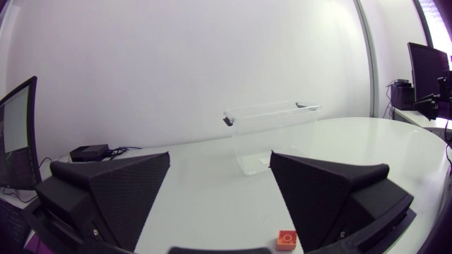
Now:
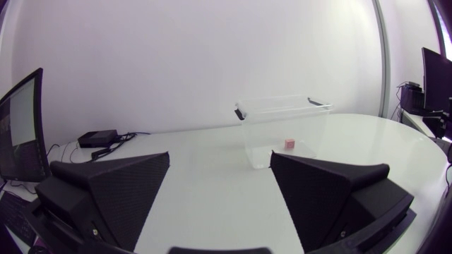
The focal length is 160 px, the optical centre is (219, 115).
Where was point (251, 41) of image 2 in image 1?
[238, 52]
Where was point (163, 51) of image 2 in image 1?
[152, 65]
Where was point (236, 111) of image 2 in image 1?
[225, 119]
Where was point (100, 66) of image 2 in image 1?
[91, 80]
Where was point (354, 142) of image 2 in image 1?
[347, 143]
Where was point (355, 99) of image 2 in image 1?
[345, 103]
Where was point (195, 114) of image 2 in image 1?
[185, 127]
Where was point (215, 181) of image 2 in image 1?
[206, 190]
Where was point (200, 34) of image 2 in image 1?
[188, 48]
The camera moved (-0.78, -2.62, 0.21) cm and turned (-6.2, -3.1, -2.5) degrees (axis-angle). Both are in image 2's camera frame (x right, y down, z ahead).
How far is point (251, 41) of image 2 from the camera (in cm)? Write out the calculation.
In image 1: (238, 52)
Lens distortion: too large to triangulate
Depth by eye: about 70.3 cm
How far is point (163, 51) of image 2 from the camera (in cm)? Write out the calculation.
In image 1: (152, 65)
Lens distortion: too large to triangulate
Depth by eye: about 68.8 cm
